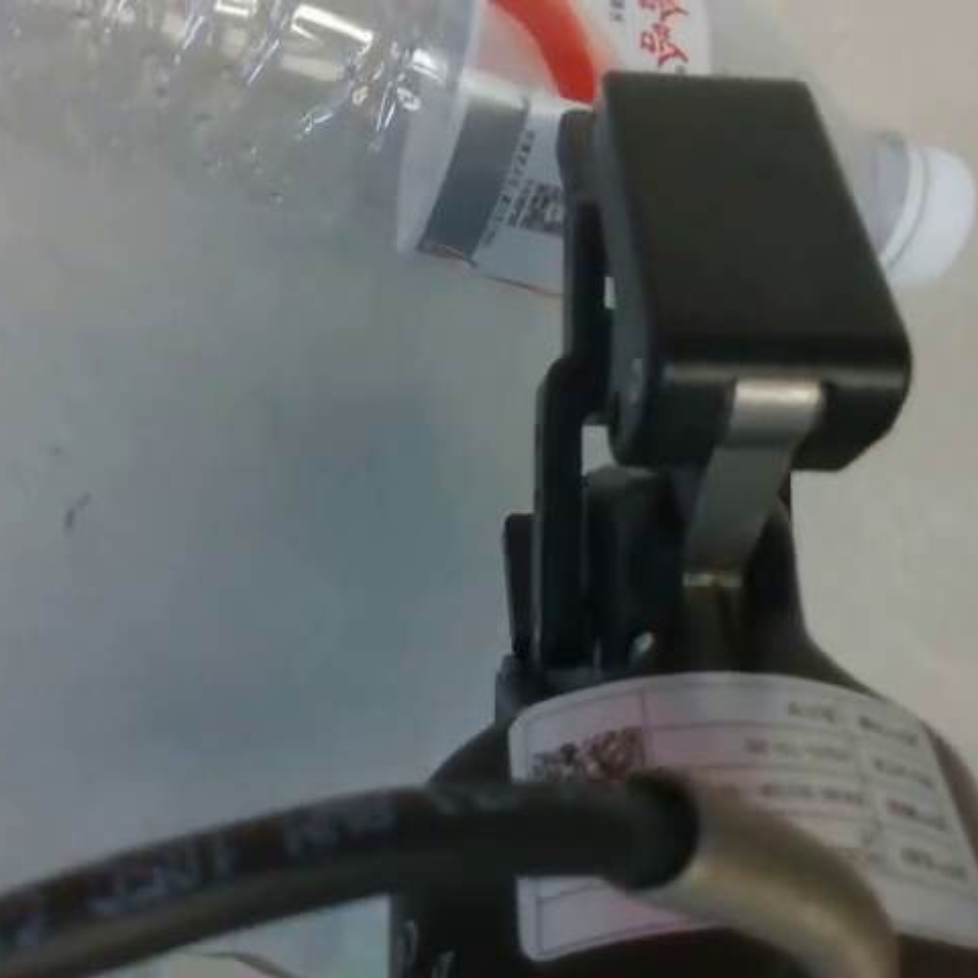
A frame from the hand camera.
Checking: how far is the white cap from my camera right now in centimeters? Answer: Approximately 27.3 centimeters.
How far does the bottle located at (386, 121) lie from the point of view of this shot in centimeters? Answer: Approximately 23.7 centimeters.
Give me the longest visible dimension of the white cap. (Unit: centimeters) Answer: Approximately 2.9 centimeters.
